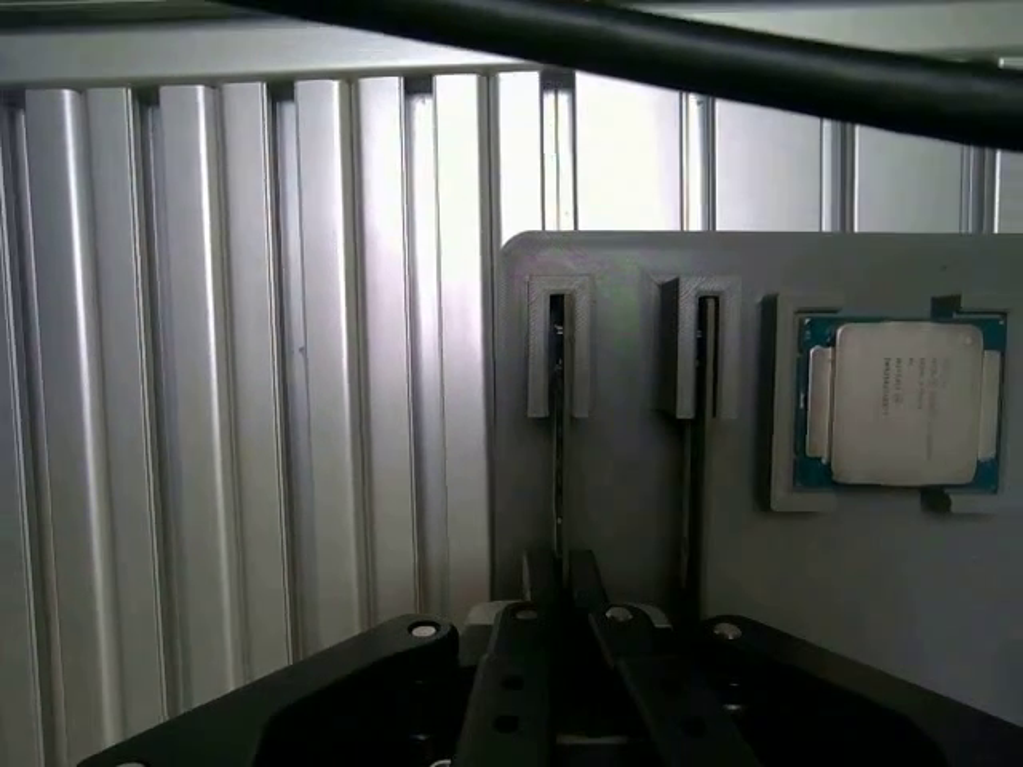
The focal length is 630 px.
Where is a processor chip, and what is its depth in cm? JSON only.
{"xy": [897, 411], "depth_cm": 16.0}
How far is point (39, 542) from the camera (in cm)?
19.3
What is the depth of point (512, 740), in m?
0.073
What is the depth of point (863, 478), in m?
0.162
